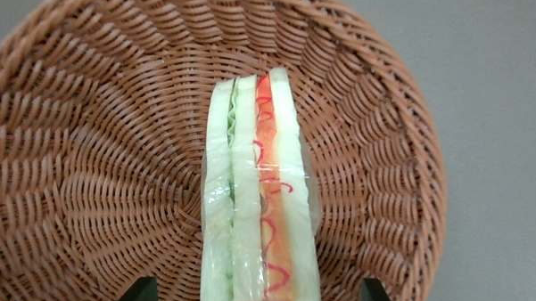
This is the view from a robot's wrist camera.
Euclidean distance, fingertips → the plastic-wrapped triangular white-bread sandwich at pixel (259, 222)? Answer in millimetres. 34
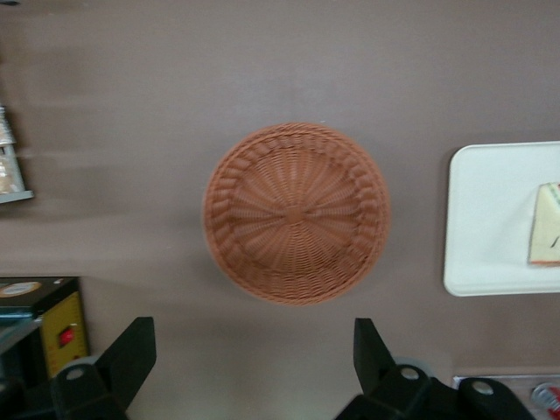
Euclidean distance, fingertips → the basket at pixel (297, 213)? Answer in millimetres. 420
